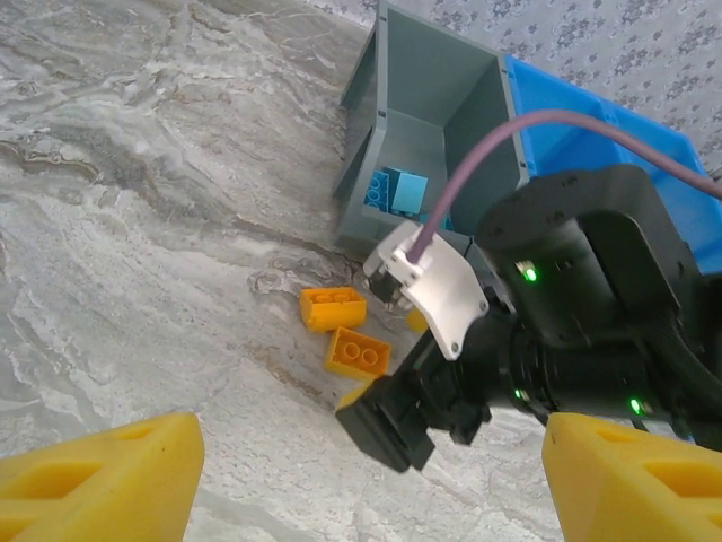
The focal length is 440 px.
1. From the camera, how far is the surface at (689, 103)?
74.3cm
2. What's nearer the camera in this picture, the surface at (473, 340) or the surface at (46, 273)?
the surface at (473, 340)
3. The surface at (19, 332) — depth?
29.4cm
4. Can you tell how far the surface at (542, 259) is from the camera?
17.5cm
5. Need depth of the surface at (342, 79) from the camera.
54.6cm
